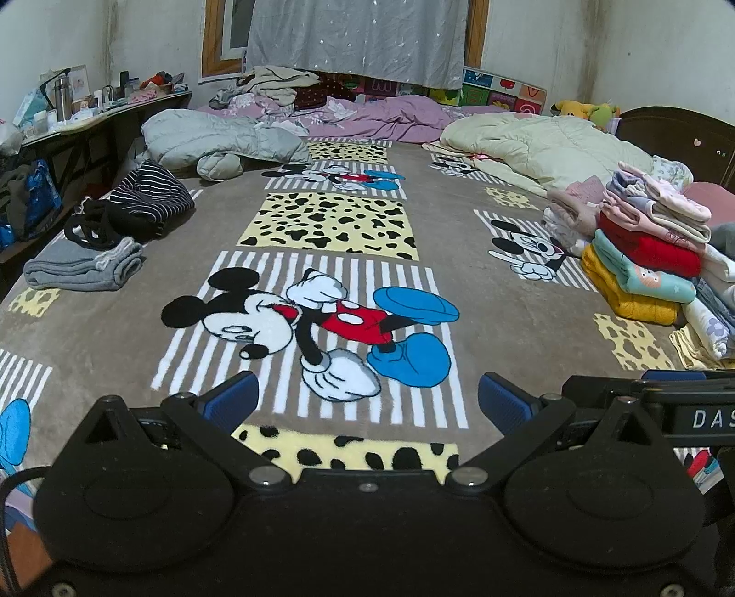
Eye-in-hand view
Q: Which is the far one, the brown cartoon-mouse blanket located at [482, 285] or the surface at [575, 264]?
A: The surface at [575, 264].
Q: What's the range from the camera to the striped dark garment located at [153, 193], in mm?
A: 598 millimetres.
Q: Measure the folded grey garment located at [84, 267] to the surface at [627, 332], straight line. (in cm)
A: 88 centimetres.
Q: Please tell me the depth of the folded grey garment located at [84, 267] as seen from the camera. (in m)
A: 0.39 metres.
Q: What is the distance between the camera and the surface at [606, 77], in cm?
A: 129 centimetres.
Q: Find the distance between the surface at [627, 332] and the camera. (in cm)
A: 45 centimetres.
